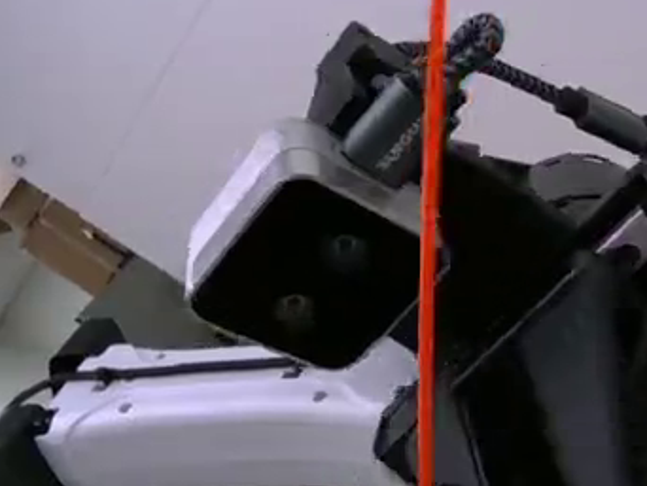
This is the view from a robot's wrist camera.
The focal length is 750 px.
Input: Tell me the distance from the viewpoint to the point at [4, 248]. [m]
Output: 3.981 meters
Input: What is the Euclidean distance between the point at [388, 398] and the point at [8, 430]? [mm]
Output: 173 millimeters
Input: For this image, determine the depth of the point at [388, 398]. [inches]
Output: 11.4 inches
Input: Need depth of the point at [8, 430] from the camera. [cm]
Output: 34.4 centimeters
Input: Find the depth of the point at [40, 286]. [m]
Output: 4.252 meters
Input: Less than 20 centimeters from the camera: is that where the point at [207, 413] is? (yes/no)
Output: no
